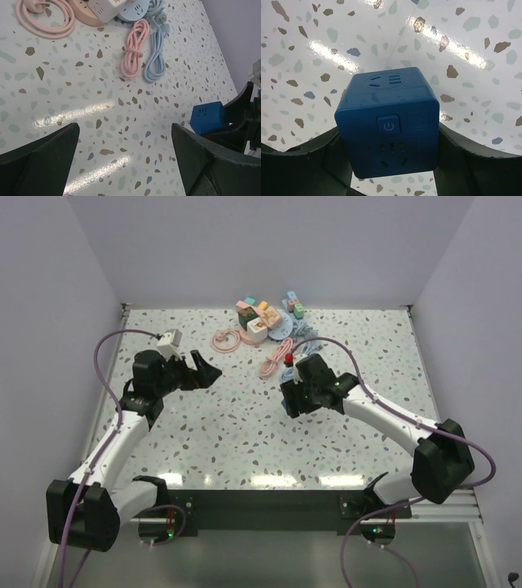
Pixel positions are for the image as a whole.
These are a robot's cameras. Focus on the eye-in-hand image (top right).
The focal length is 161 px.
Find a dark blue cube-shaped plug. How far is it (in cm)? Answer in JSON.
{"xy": [389, 123], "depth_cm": 8.8}
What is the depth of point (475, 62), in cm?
21.7
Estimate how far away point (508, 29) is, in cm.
20.1
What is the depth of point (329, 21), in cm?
21.9
